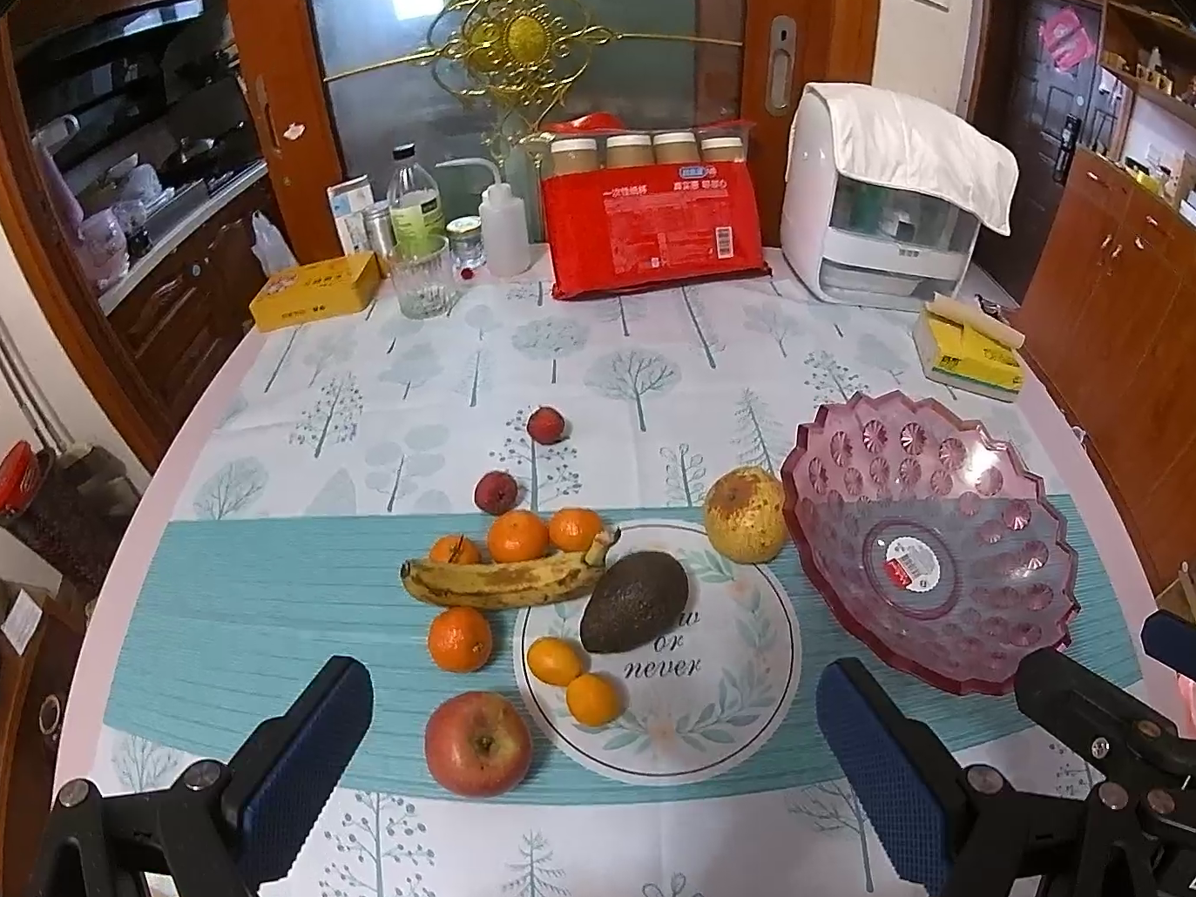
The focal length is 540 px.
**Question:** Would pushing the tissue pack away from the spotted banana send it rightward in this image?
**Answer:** Yes.

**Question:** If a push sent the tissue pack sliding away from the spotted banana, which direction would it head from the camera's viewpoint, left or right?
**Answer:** Right.

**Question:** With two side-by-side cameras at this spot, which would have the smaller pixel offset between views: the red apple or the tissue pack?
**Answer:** The tissue pack.

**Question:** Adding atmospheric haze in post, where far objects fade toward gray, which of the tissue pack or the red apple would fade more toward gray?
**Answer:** The tissue pack.

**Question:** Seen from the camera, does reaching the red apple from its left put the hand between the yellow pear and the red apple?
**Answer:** No.

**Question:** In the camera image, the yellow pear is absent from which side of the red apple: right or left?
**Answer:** Left.

